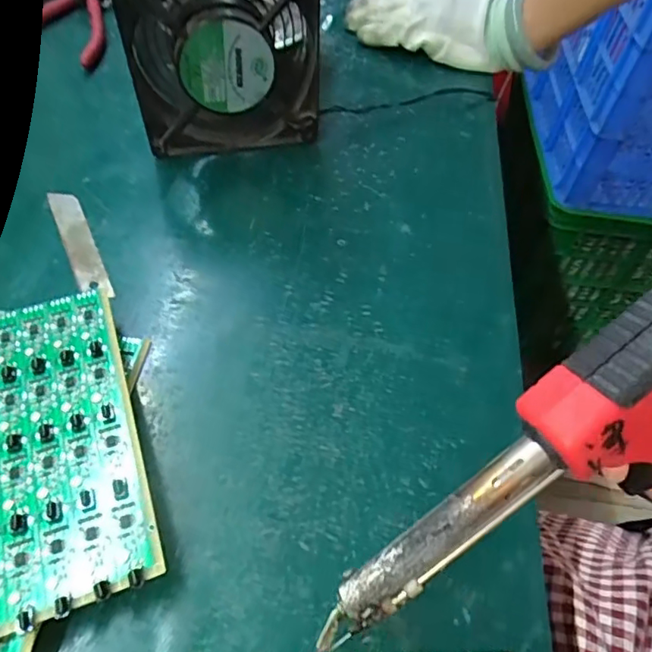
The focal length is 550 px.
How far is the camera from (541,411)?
18.0 centimetres

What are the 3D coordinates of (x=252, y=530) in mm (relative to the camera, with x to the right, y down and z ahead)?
(-33, 90, 243)

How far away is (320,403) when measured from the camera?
0.921ft

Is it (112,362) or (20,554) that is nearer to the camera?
(20,554)

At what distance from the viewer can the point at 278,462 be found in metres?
0.261

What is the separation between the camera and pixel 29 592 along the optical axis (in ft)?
0.681

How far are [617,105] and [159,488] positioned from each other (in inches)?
29.42

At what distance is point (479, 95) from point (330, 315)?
249mm

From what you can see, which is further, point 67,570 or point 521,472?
point 67,570

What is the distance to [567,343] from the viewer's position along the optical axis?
3.710 feet

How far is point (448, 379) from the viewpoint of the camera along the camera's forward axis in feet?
0.953

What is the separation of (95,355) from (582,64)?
0.825 metres

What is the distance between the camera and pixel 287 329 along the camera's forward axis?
30.7 cm

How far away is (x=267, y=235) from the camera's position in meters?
0.350

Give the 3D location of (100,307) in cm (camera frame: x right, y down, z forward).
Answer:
(-11.8, -1.0, 28.7)

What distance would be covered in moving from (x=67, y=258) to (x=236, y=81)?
0.507ft

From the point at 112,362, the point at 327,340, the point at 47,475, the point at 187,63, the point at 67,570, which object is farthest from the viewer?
the point at 187,63

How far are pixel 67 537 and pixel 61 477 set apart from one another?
0.027 meters

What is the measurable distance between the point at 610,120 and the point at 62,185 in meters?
0.683

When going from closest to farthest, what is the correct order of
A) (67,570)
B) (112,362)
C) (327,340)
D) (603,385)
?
(603,385) → (67,570) → (112,362) → (327,340)

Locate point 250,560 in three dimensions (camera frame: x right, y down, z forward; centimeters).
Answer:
(-3.2, 10.1, 23.5)

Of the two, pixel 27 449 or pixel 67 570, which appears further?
pixel 27 449

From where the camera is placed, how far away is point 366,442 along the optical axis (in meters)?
0.269
